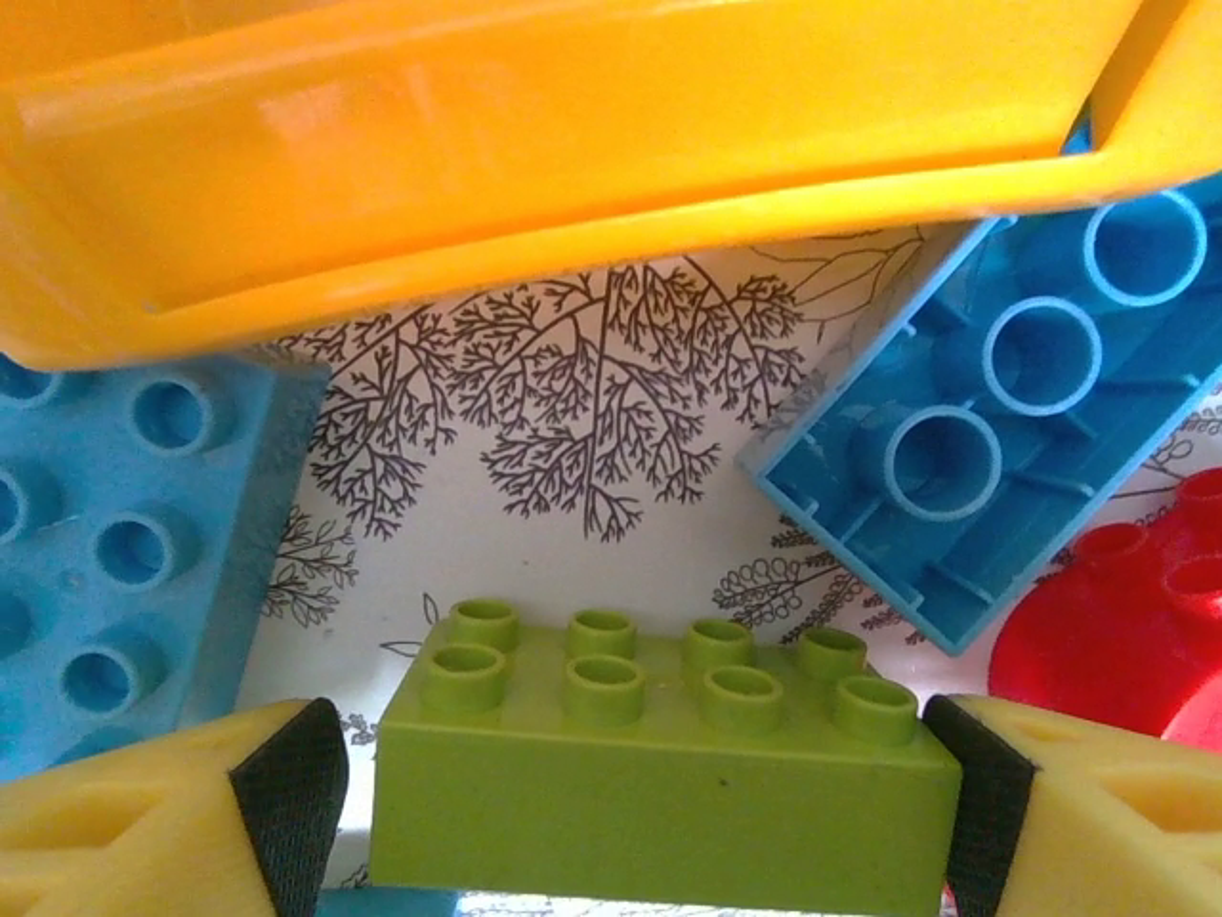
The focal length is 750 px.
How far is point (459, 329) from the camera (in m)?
0.102
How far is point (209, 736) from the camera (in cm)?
8.0
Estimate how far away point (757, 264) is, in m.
0.102
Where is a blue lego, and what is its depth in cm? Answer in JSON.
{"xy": [149, 478], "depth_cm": 8.6}
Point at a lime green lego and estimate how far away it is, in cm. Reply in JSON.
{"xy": [596, 759], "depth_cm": 7.8}
